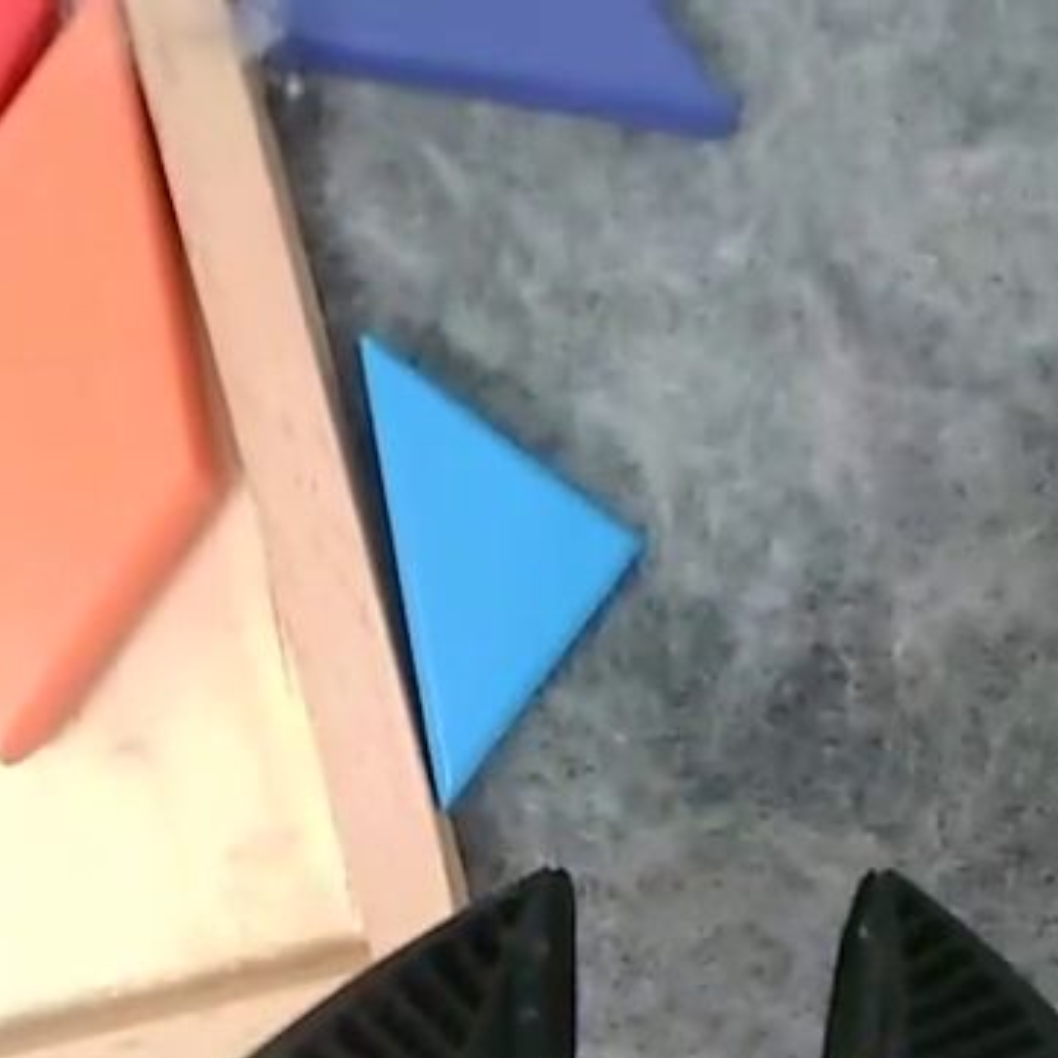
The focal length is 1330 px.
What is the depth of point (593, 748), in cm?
14.7
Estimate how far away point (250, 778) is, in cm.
14.3
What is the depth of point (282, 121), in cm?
13.8
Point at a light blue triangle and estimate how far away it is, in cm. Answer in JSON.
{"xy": [511, 558], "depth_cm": 13.7}
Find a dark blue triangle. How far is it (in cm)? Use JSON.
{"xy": [611, 60], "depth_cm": 13.3}
